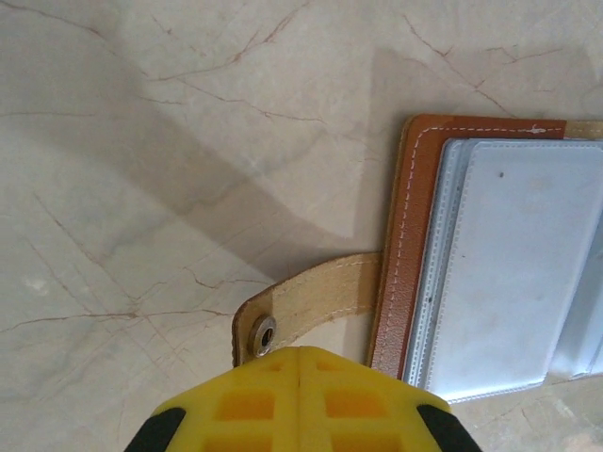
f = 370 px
How far into the scene is the spot at (407,436), counting from the camera? Reply in plain English.
Roughly 2 inches.
How much distance separates the camera from the spot at (84,409)? Reply in plain English.
The spot at (84,409) sits about 4 inches away.
Ranking the spot at (129,25) and the spot at (253,241) by distance from the camera, which comes out farther? Reply in plain English.
That's the spot at (253,241).
hey which is further back, the spot at (383,36) or the spot at (405,392)
Reply in plain English.
The spot at (383,36) is deeper.
What is the depth value of the spot at (29,198)? Reply in plain English.
3 inches or so.
What distance separates the spot at (405,392) from the spot at (383,36)? Reply in plain English.
3 inches
